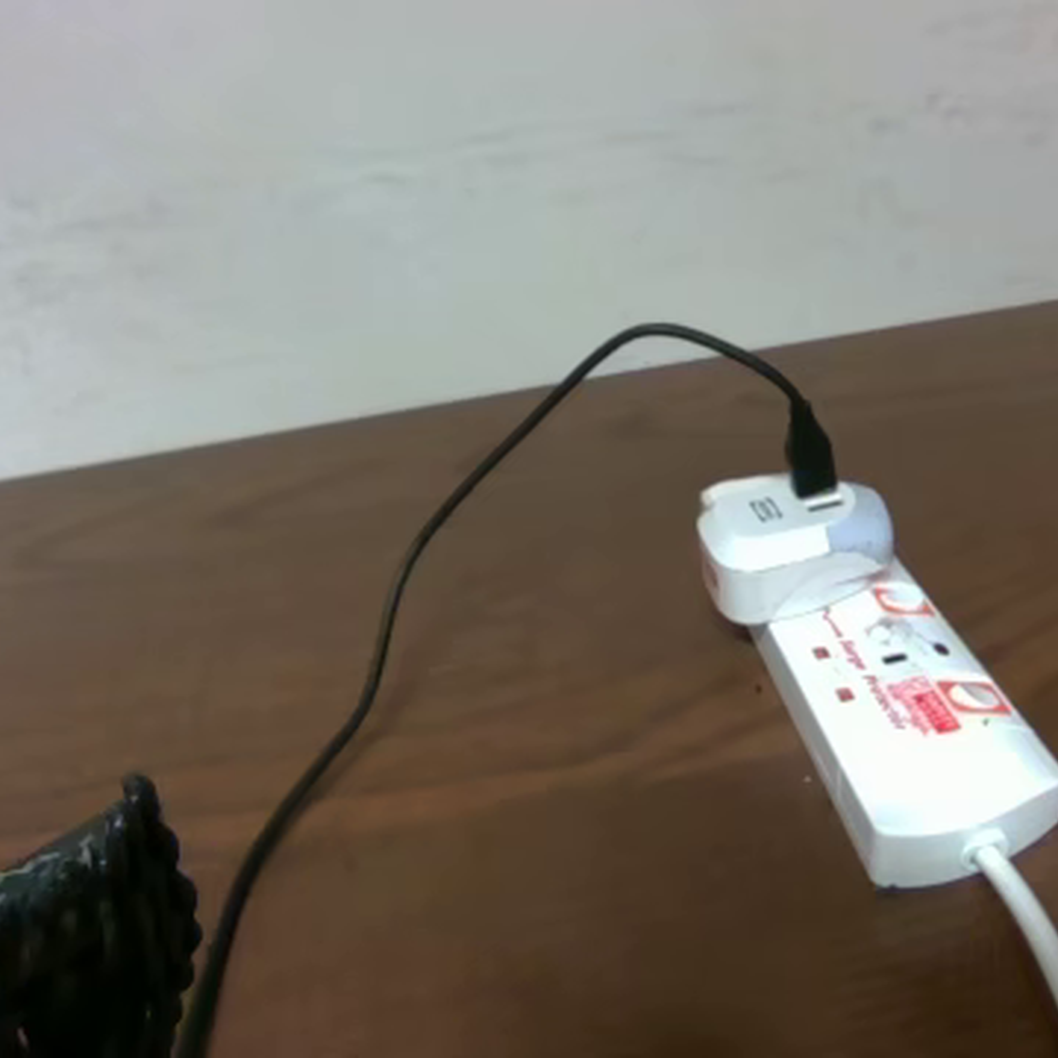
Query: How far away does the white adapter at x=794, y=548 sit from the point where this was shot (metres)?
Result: 0.336 m.
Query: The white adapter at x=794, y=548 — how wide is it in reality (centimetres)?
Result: 6.8 cm.
